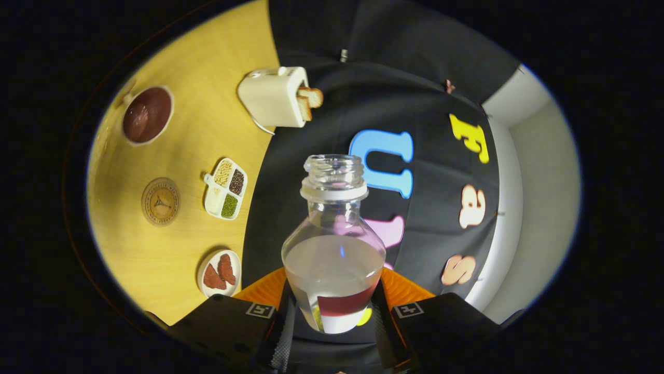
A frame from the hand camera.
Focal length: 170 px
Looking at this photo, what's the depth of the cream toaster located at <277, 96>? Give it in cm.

32.6 cm

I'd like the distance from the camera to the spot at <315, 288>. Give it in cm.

8.1 cm

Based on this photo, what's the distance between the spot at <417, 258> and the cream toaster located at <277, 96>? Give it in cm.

84.8 cm

